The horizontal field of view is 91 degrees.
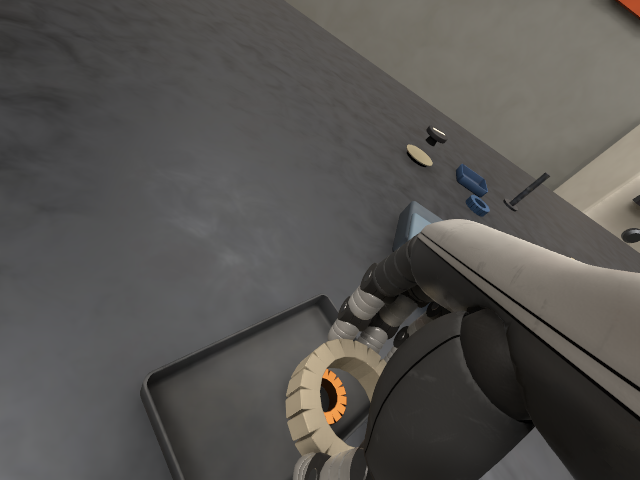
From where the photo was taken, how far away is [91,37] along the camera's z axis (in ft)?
1.874

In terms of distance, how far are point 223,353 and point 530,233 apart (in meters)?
1.060

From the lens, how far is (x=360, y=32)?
3226 millimetres

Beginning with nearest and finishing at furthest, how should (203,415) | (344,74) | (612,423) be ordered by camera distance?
(612,423) < (203,415) < (344,74)

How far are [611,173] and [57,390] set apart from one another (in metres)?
3.927

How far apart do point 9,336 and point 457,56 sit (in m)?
3.757

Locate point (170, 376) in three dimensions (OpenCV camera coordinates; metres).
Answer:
(-0.136, 0.124, 0.287)

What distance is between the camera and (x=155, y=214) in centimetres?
39.5

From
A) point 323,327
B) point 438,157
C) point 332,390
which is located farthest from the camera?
point 438,157

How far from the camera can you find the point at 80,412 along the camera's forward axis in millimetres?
246

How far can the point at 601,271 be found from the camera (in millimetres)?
78

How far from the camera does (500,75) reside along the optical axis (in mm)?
3073

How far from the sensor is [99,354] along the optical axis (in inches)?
10.85

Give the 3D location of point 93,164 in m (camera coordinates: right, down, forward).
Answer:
(-0.286, -0.095, 0.399)

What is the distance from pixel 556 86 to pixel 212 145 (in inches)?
144.91

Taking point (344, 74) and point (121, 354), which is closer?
point (121, 354)

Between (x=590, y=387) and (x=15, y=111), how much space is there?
578 mm

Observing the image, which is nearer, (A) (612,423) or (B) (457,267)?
(A) (612,423)

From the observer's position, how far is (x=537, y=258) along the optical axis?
3.72 inches

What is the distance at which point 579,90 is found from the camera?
2955 mm

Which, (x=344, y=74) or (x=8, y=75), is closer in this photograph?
(x=8, y=75)

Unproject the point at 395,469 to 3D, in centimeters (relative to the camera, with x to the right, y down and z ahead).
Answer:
(2.4, 7.4, 10.1)

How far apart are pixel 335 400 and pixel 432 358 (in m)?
0.270
